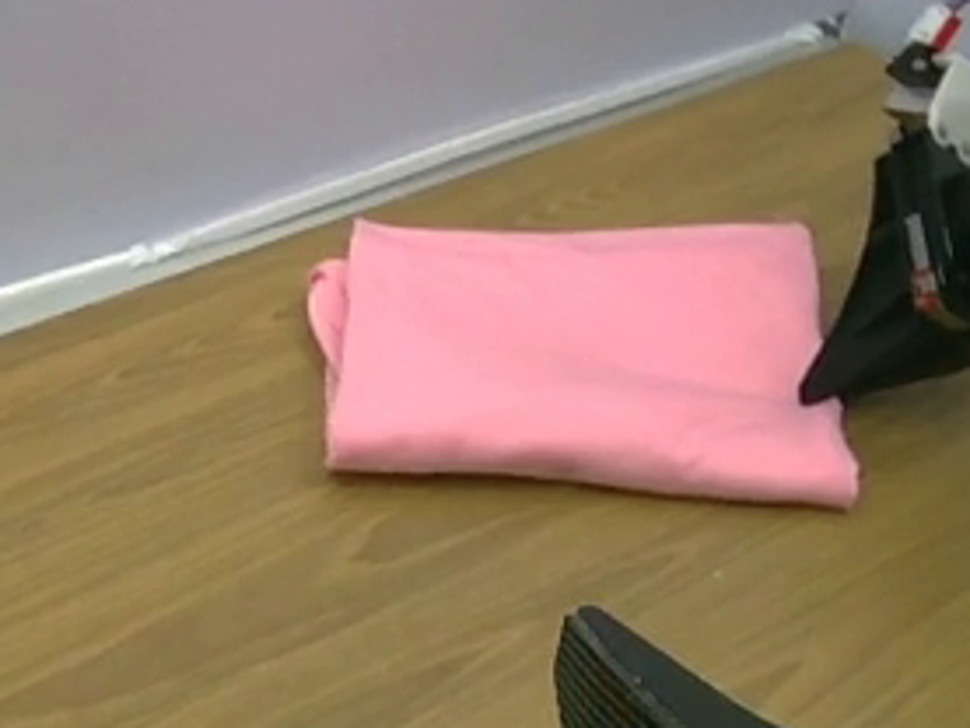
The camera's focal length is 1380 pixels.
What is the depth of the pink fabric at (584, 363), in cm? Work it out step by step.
Physical size ≈ 23.9 cm
Edge pixels: (326, 361), (806, 365)
Size in the image = √((806 - 326)² + (365 - 361)²) = 480 px
Distance = focal length · physical size / size in the image = 1380 · 23.9 / 480 = 68.7 cm
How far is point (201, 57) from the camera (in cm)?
74.1
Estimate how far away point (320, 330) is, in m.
0.698
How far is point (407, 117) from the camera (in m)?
0.838
